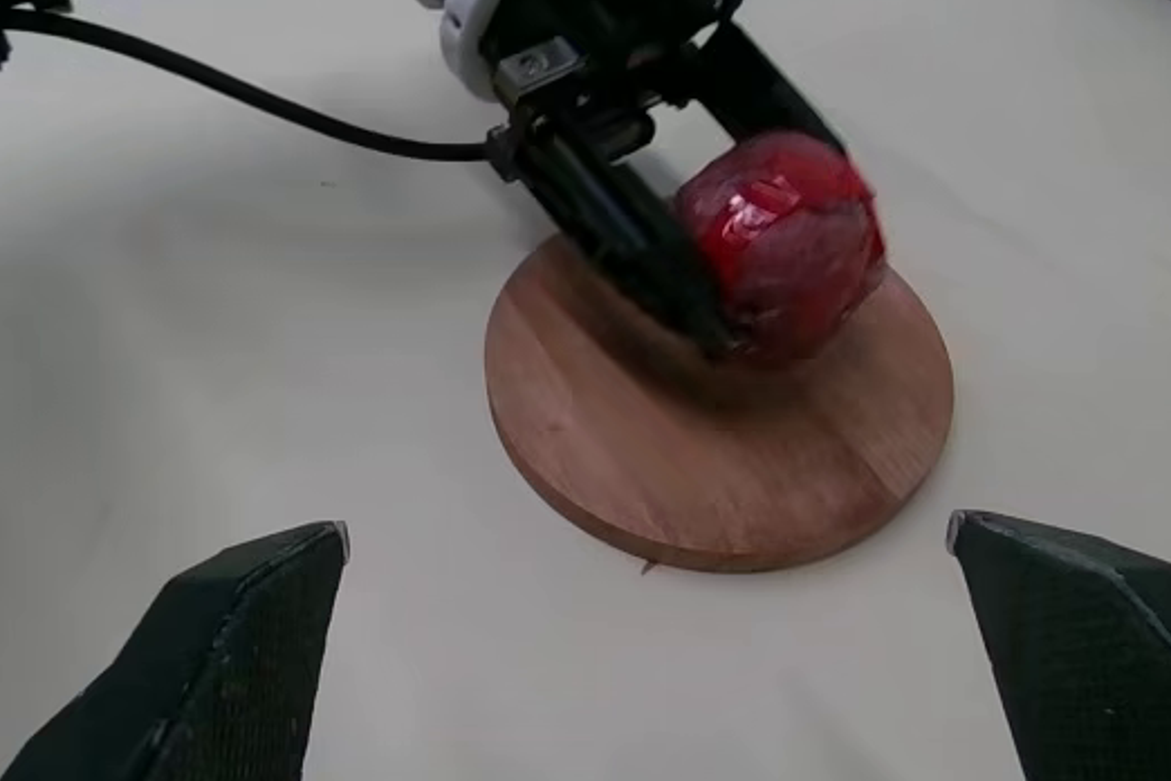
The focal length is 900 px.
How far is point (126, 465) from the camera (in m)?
0.256
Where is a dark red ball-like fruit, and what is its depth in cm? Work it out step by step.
Location: (779, 209)
Opposite edges: (749, 142), (830, 336)
Size in pixels = √((830 - 749)² + (336 - 142)²) = 210 px
Real size ≈ 5.6 cm
Depth = focal length × real size / size in pixels = 900 × 5.6 / 210 = 24.0 cm
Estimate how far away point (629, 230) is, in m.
0.232
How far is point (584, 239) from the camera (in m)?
0.249
